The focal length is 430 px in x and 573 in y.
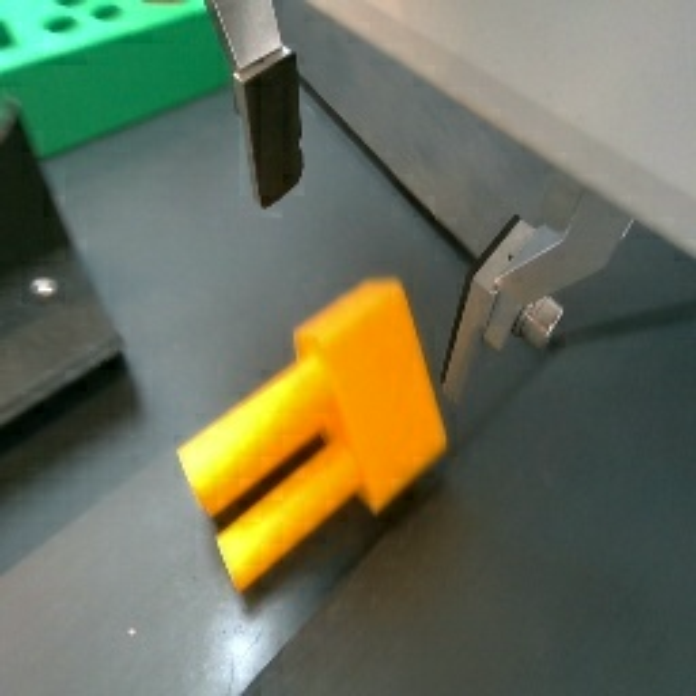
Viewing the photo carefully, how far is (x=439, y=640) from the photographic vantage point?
137 mm

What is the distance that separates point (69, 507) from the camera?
19.2 centimetres

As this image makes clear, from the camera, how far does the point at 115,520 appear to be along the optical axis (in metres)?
0.19

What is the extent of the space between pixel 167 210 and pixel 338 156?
0.13 metres

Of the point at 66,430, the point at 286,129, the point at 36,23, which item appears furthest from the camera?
the point at 36,23

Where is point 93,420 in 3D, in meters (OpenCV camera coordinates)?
(-0.124, 0.027, 0.213)

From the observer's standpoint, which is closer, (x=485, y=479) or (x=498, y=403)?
(x=485, y=479)

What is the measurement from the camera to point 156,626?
6.80 inches

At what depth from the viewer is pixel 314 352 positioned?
0.17m

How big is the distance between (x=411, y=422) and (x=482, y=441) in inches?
1.86

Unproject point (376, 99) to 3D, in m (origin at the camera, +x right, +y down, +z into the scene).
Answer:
(0.028, -0.143, 0.324)

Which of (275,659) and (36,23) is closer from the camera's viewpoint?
(275,659)

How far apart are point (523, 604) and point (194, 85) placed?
0.36m

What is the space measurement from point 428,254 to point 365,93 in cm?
11.6

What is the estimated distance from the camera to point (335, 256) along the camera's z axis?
28.0 centimetres

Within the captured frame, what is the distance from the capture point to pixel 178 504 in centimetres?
19.7

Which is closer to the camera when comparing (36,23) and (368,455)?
(368,455)

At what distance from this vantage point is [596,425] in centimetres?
18.2

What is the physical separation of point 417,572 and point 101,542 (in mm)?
137

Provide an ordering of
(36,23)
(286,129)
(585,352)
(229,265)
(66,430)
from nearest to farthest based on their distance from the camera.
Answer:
(286,129), (66,430), (585,352), (229,265), (36,23)

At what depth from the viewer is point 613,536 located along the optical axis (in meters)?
0.14

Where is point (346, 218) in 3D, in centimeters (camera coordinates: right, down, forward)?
(0.5, -6.8, 29.8)

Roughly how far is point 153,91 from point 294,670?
12.72 inches
